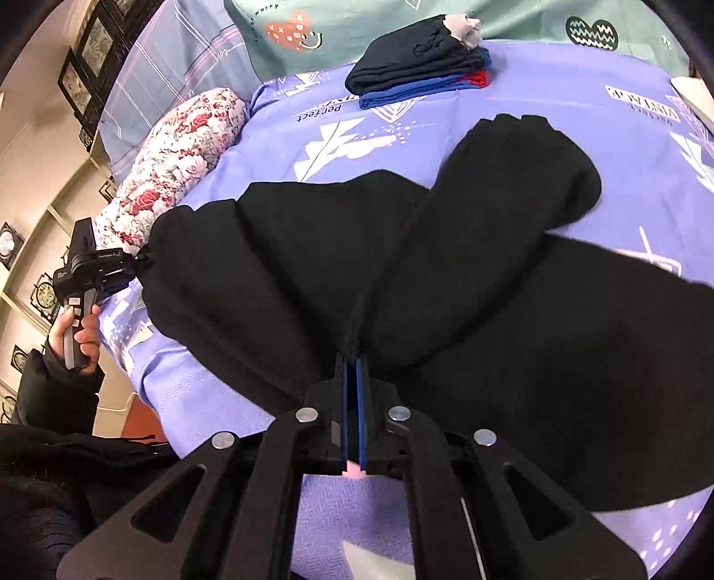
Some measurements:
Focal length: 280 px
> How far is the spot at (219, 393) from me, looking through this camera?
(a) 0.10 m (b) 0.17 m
(b)
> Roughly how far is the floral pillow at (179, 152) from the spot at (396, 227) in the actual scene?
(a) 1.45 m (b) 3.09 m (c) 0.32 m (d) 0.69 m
(d)
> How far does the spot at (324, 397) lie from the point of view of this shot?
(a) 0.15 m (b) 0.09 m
(b)
